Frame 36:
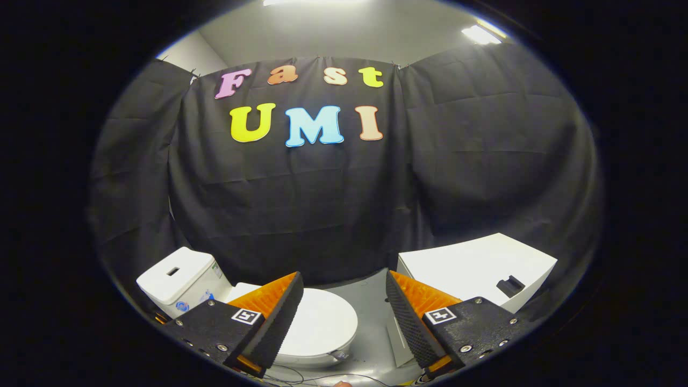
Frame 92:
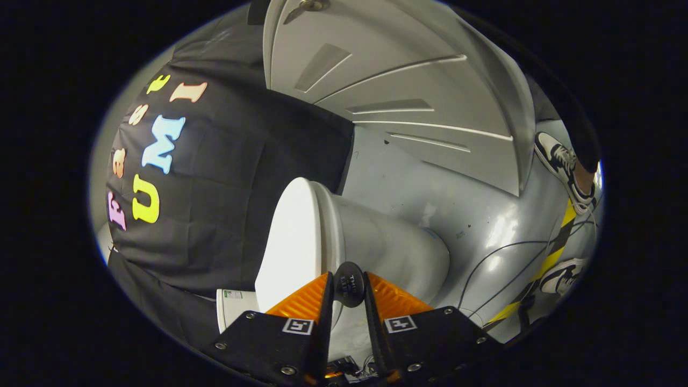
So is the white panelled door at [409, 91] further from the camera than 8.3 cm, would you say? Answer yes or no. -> Yes
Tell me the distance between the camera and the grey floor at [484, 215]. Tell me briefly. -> Maybe 28.5 cm.
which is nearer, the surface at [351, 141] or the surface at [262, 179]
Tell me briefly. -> The surface at [262, 179] is nearer the lens.
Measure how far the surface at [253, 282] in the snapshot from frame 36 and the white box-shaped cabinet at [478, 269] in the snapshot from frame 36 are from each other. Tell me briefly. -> Approximately 137.2 cm.
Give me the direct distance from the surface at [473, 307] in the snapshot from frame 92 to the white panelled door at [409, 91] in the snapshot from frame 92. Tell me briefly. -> That's roughly 44.2 cm.
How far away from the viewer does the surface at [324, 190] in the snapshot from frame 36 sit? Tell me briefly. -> It's about 107.7 cm away.
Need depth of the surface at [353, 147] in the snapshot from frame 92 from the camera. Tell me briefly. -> Around 109.0 cm.
